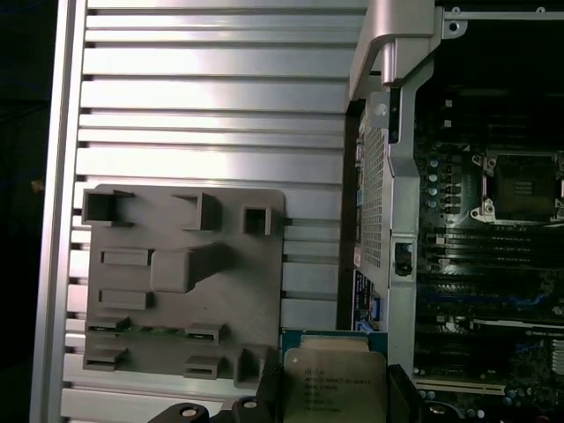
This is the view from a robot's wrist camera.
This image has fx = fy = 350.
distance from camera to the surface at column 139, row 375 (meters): 0.38
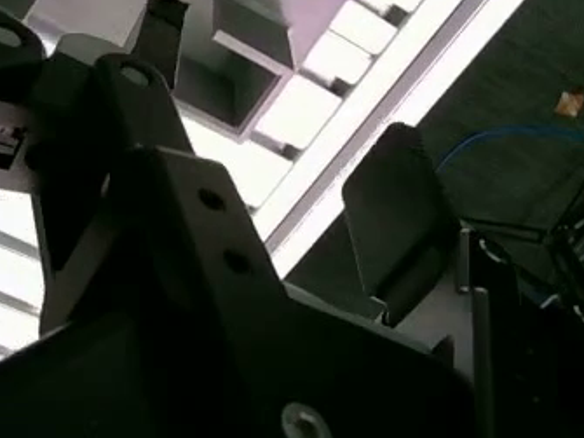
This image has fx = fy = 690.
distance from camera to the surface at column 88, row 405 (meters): 0.07
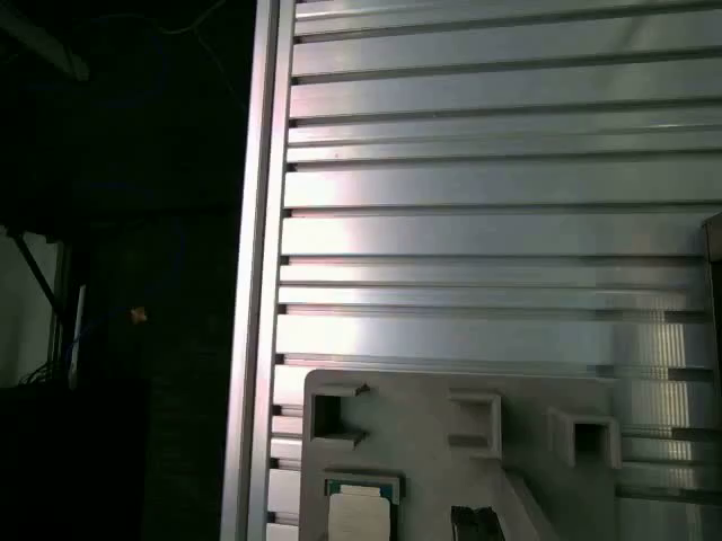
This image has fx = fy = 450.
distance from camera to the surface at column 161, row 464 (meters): 1.14
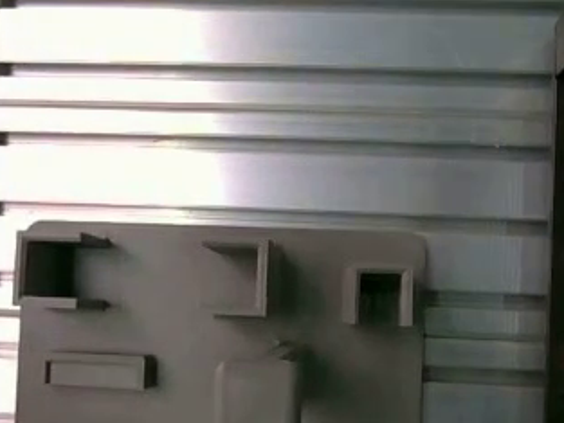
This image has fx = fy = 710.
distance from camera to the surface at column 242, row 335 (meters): 0.37
